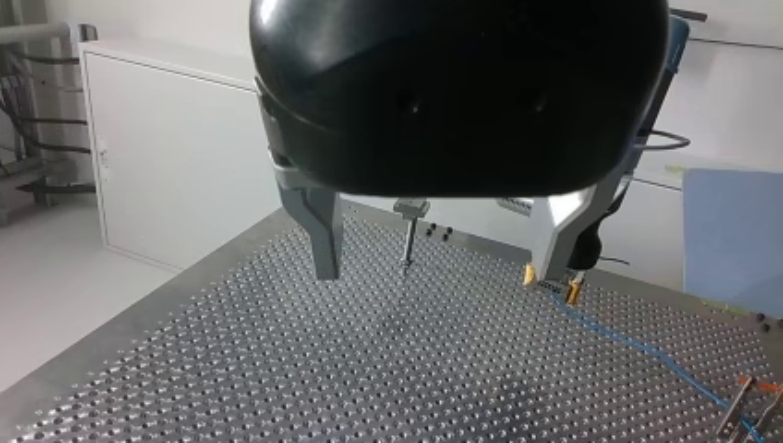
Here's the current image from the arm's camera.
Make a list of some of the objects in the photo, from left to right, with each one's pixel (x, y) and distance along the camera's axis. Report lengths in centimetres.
silver metal post: [39, 32], 188.3 cm
white cabinet: [180, 143], 170.1 cm
silver metal post: [410, 235], 83.4 cm
blue panel: [732, 220], 113.1 cm

